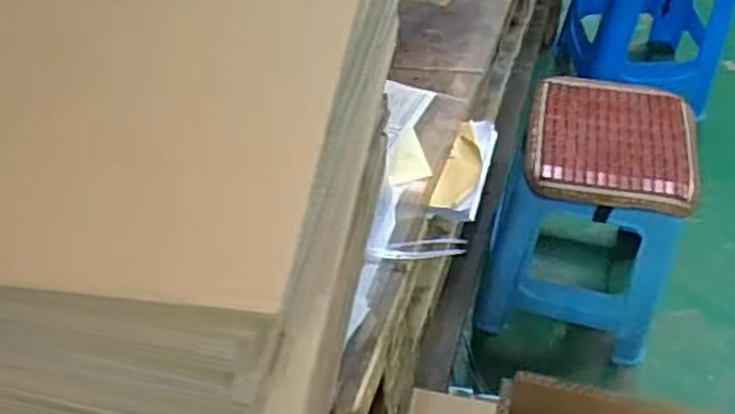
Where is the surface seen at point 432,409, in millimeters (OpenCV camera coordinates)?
(71, 224, 781)

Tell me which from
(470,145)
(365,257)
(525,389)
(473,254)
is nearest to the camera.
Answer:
(525,389)

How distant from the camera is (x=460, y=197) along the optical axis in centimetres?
69.2

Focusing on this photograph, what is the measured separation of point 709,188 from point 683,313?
1.295 ft

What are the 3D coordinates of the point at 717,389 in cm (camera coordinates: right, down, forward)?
(65.9, 34.5, 132.7)

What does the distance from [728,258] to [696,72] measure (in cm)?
48.7

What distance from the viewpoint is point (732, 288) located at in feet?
4.957

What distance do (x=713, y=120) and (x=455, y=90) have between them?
1.287 meters

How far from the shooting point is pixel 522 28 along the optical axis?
4.032 feet

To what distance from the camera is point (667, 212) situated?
1.122 m

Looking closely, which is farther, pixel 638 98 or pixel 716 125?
pixel 716 125

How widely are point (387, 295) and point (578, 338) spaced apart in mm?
957

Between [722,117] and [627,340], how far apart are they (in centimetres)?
78.9

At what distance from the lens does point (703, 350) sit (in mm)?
1389

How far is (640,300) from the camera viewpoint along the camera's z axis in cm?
124.9

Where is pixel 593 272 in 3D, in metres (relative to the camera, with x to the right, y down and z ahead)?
(0.526, 0.153, 1.640)

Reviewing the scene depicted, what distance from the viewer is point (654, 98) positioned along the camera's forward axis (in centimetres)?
125.4

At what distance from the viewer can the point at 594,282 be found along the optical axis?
1.642 meters

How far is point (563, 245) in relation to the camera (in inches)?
63.93

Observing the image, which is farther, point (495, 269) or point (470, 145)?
point (495, 269)

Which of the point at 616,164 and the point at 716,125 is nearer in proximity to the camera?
the point at 616,164

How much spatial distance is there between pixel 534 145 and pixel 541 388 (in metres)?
0.754

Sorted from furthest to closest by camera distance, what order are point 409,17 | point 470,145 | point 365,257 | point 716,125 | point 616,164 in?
1. point 716,125
2. point 616,164
3. point 409,17
4. point 470,145
5. point 365,257
